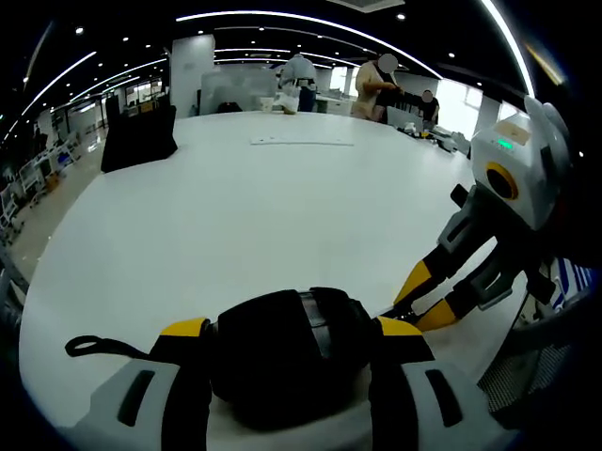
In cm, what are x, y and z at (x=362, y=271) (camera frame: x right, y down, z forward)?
(6.9, 4.6, 19.7)

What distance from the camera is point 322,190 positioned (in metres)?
0.314

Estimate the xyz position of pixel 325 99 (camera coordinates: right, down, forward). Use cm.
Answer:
(48.6, -212.8, 278.9)

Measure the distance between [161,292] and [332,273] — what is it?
0.169m

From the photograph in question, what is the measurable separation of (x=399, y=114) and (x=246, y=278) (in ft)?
4.852

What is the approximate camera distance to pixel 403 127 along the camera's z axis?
107.2 cm

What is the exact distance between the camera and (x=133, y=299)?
0.133 metres

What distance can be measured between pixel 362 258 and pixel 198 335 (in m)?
0.179

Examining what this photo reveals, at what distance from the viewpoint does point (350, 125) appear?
83.4cm

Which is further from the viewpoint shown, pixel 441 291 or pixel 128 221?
pixel 128 221

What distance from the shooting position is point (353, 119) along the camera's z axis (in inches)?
40.31

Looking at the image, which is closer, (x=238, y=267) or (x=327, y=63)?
(x=238, y=267)

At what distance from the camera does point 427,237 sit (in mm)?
252

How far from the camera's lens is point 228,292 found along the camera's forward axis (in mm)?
162

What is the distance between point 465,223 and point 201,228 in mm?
273

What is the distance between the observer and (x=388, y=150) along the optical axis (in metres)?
0.581

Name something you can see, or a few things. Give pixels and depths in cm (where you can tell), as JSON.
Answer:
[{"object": "black strap", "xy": [94, 347]}, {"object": "black tape measure case", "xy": [283, 366], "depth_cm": 5.8}]

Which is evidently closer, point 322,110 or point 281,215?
point 281,215
